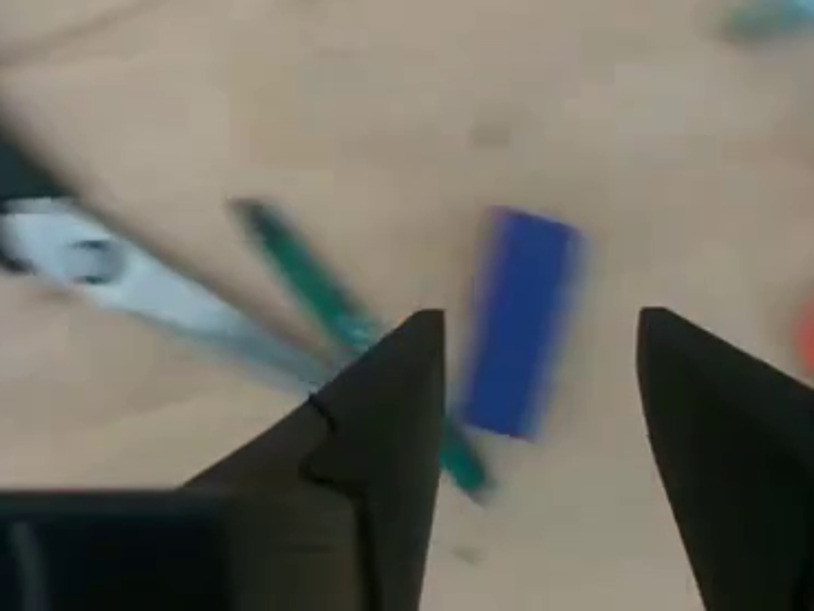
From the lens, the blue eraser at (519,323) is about 16 centimetres away.
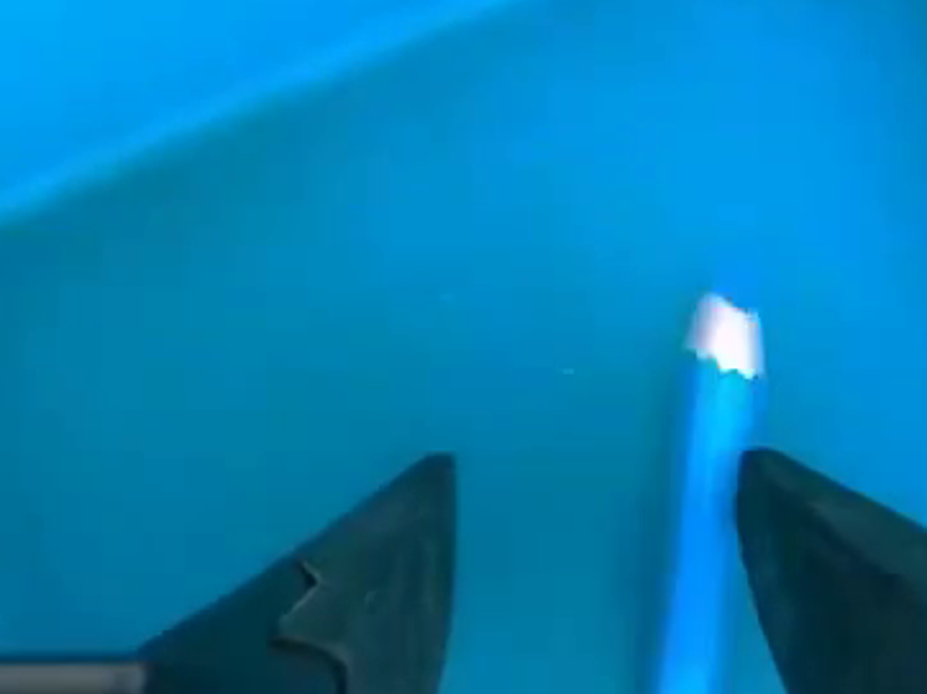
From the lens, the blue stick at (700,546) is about 11 centimetres away.
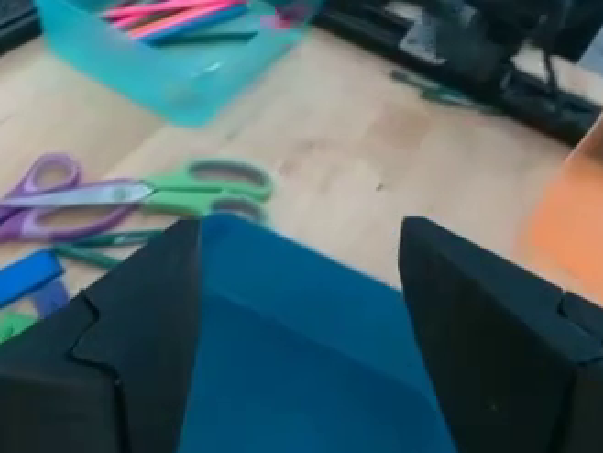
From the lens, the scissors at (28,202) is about 40 centimetres away.
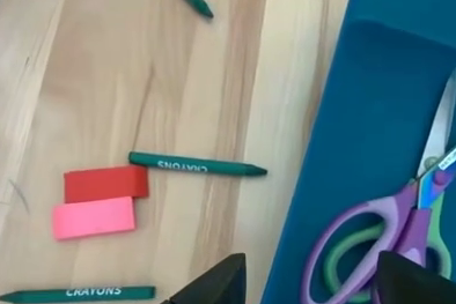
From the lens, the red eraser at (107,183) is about 23 centimetres away.
